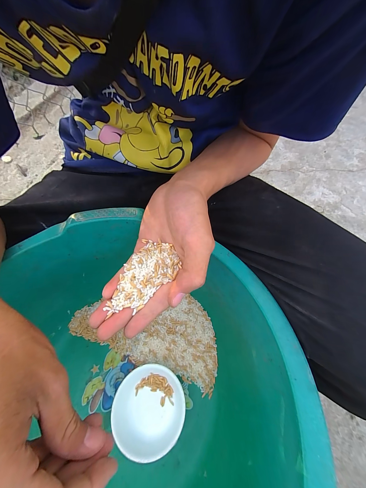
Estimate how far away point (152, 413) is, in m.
0.212
